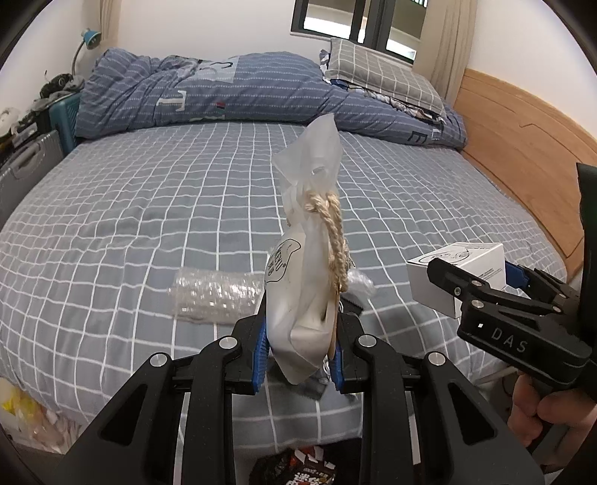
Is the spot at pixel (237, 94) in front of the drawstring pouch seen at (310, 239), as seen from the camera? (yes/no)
No
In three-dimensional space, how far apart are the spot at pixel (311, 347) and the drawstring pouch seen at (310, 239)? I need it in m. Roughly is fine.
They're about 0.04 metres apart.
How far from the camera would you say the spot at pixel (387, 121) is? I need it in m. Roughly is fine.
About 0.87 metres.
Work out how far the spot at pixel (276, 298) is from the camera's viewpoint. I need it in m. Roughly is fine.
Its depth is about 0.09 metres.
